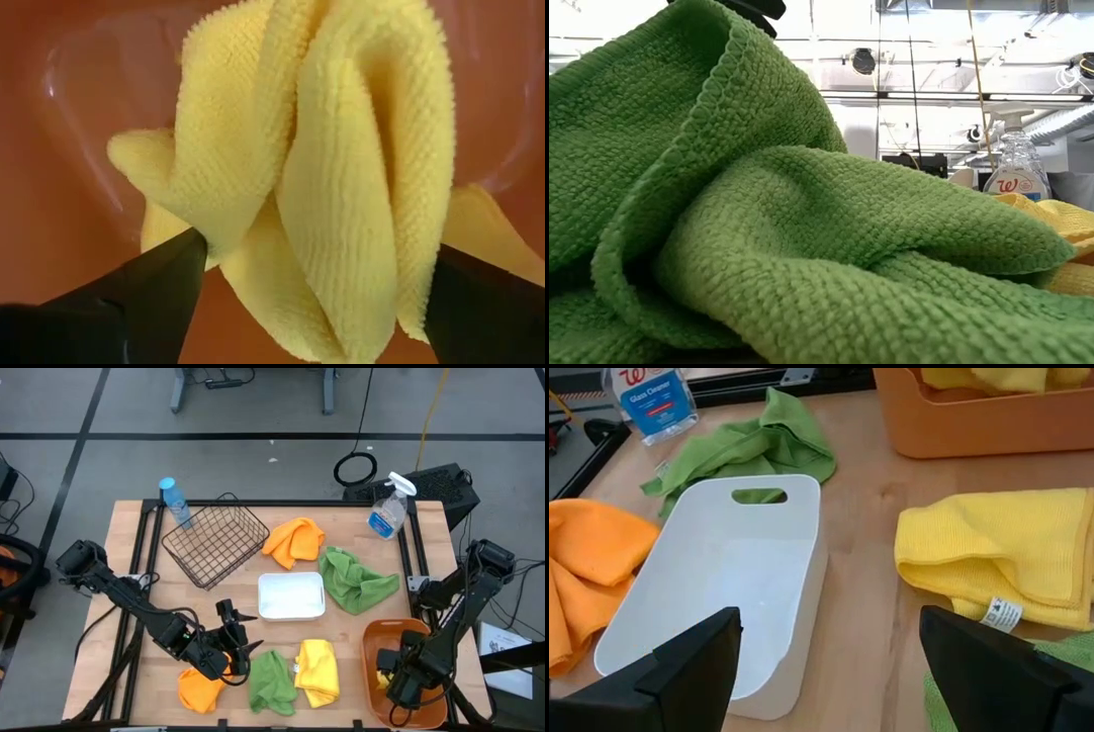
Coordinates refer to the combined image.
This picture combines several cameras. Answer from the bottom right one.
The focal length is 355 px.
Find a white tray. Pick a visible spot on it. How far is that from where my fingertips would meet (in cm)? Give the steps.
Where the fingertips would meet: at (828, 627), depth ≈ 11.0 cm
White tray: at (729, 588), depth ≈ 35.7 cm
Ahead = object depth - fingertip depth = 35.7 - 11.0 = 24.7 cm
Right of the fingertips ≈ -7.6 cm
Down from the fingertips ≈ 0.4 cm
Straight-line distance = √(ahead² + right² + down²) = √(24.7² + (-7.6)² + 0.4²) = 25.8 cm
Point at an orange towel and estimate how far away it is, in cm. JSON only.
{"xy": [573, 573], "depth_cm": 38.9}
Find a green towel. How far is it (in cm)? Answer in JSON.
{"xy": [749, 446], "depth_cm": 41.5}
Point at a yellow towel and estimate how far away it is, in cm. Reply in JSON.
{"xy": [1000, 562], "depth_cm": 26.7}
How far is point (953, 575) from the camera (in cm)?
27.6
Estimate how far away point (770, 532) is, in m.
0.37
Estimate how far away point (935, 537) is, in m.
0.29
